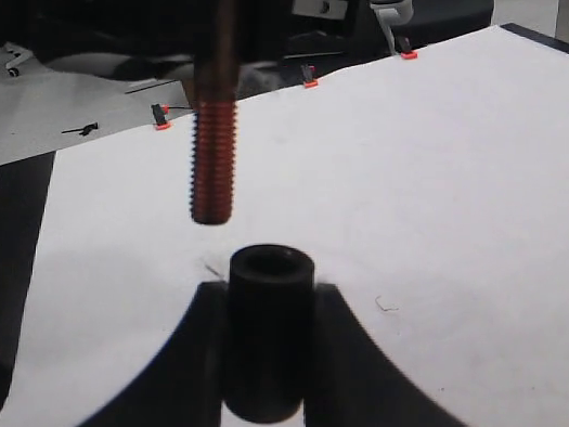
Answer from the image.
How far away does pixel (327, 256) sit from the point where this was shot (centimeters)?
Somewhere near 39.9 cm.

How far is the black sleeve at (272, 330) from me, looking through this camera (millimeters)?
Maybe 101 mm.

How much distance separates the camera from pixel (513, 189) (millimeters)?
About 427 mm from the camera.

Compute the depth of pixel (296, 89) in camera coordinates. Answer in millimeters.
Roughly 668 mm.

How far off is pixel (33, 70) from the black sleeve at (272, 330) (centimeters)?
The distance is about 395.4 cm.

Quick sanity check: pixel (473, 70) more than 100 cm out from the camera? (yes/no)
No.

